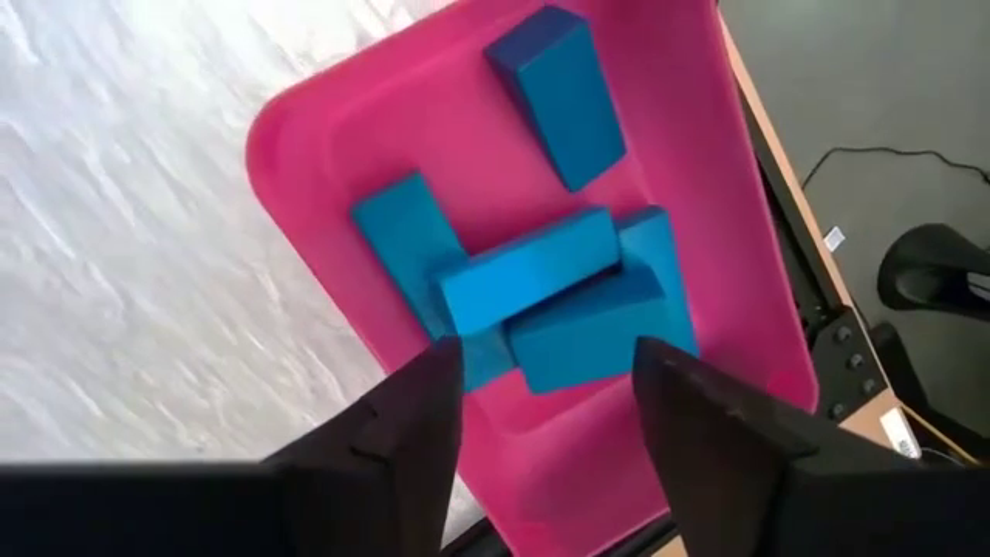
the pink bin seen at (310, 140) lateral side vs the fingertips: left
the pink bin seen at (310, 140) offset from the gripper tips along pointing direction: 89 mm
required vertical gripper shift to the pink bin seen at (310, 140), wrist frame: up by 40 mm
